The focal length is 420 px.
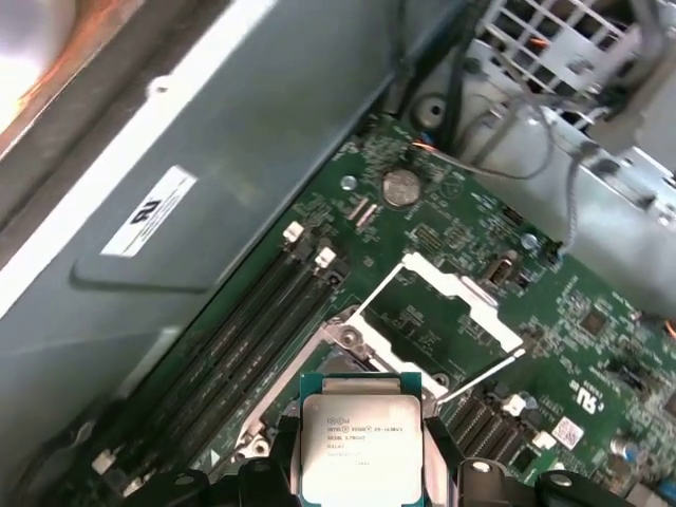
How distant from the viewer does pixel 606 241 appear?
235mm

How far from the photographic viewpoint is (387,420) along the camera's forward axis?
0.475ft

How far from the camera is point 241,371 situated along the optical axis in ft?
0.701

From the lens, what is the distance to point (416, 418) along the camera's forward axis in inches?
5.70

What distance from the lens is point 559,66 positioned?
20.6cm

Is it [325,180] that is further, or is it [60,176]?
[325,180]

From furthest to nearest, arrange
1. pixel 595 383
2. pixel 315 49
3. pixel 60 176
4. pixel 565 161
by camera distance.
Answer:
pixel 565 161 > pixel 595 383 > pixel 315 49 > pixel 60 176

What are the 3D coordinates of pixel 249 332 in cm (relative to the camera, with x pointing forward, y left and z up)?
(21.6, 4.6, -3.8)

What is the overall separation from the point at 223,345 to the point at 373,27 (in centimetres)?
16.3

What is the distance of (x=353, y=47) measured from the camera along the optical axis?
157 mm

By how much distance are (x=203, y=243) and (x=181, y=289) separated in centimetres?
2.7

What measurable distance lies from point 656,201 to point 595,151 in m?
0.044

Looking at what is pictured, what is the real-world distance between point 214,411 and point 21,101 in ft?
0.710

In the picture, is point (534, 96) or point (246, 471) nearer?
point (246, 471)

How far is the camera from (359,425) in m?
0.145

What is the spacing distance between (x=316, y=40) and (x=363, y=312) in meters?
0.131

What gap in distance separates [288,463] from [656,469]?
204 mm

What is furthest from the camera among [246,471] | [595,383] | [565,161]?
[565,161]

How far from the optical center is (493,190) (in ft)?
0.780

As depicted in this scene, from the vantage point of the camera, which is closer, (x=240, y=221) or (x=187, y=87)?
(x=187, y=87)

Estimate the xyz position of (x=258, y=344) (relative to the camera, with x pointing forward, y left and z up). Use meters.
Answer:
(0.212, 0.041, -0.044)

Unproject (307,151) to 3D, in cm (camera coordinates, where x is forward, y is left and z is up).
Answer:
(19.7, 1.4, 5.0)

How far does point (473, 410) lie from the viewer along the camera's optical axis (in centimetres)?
20.8
